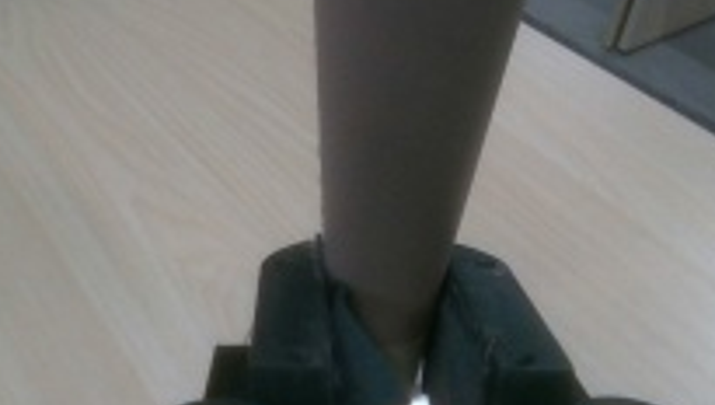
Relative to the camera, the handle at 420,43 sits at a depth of 66 mm.
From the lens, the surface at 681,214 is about 461 mm away.
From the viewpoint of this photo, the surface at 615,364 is 370 mm away.
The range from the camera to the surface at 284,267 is 98 mm.
